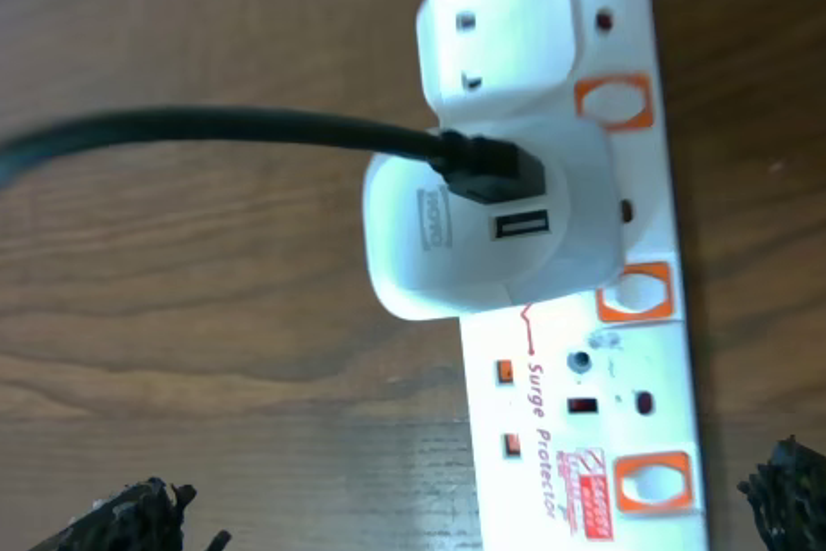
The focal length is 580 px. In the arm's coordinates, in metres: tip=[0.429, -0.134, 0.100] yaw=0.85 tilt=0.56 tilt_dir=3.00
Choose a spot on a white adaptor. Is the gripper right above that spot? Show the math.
White adaptor: pixel (471, 258)
Going straight down, the gripper lands at: (539, 429)
Gap right in the image ≈ -0.011 m
Gap up in the image ≈ 0.047 m
Image right, in the arm's axes = (cos(yaw), sin(yaw)) = (cos(0.85), sin(0.85)) = (0.660, 0.751)
Image up, in the arm's axes = (-sin(yaw), cos(yaw)) = (-0.751, 0.660)
Move = gap right · image right + gap up · image up = -0.011 · (0.660, 0.751) + 0.047 · (-0.751, 0.660) = (-0.043, 0.023) m
New position = tip + move = (0.429, -0.134) + (-0.043, 0.023) = (0.386, -0.111) m
Distance to move = √((-0.043)² + 0.023²) = 0.049 m
Lined up (within 0.02 m)? 0.049 ≥ 0.02, so no
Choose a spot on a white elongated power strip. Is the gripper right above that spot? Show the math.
White elongated power strip: pixel (533, 47)
Going straight down, the gripper lands at: (539, 429)
Gap right in the image ≈ 0.000 m
Gap up in the image ≈ 0.111 m
Image right, in the arm's axes = (cos(yaw), sin(yaw)) = (cos(0.85), sin(0.85)) = (0.660, 0.751)
Image up, in the arm's axes = (-sin(yaw), cos(yaw)) = (-0.751, 0.660)
Move = gap right · image right + gap up · image up = 0.000 · (0.660, 0.751) + 0.111 · (-0.751, 0.660) = (-0.083, 0.073) m
New position = tip + move = (0.429, -0.134) + (-0.083, 0.073) = (0.346, -0.061) m
Distance to move = √((-0.083)² + 0.073²) = 0.111 m
Lined up (within 0.02 m)? 0.111 ≥ 0.02, so no
